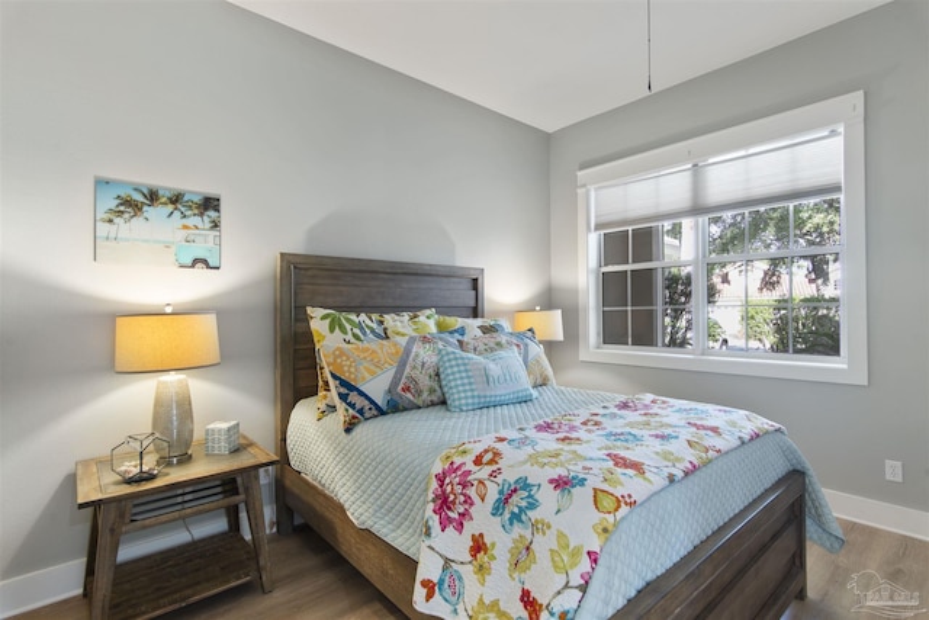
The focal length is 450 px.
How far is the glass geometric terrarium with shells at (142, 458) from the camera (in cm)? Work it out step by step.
Edge pixels: (110, 465), (164, 465)
Actual size ≈ 22.6 cm
Apparent size = 164 - 110 = 54 px
Distance = focal length × actual size / apparent size = 450 × 22.6 / 54 = 188.3 cm
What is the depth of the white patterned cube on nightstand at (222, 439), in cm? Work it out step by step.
Edge pixels: (204, 437), (239, 437)
Actual size ≈ 15.5 cm
Apparent size = 239 - 204 = 35 px
Distance = focal length × actual size / apparent size = 450 × 15.5 / 35 = 199.3 cm
